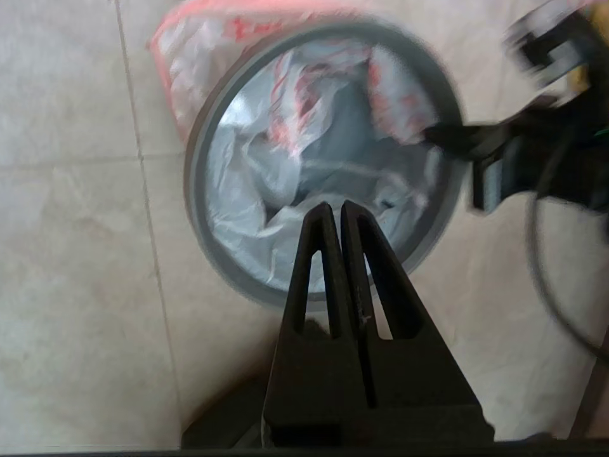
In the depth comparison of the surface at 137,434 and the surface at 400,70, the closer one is the surface at 400,70.
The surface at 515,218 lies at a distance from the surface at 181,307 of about 690 millimeters.
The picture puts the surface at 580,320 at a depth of 1083 millimeters.
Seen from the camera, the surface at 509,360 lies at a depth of 1045 millimeters.
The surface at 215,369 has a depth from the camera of 734 millimeters.
